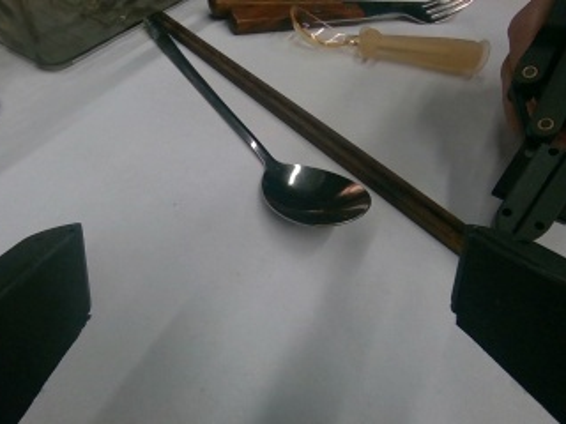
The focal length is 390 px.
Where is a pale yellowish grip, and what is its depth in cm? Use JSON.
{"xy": [446, 55], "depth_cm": 23.9}
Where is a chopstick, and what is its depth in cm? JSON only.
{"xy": [413, 204], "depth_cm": 17.4}
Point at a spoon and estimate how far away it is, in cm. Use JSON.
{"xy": [312, 195], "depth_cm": 15.5}
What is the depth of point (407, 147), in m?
0.201
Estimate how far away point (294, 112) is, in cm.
20.3
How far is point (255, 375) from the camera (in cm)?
12.3
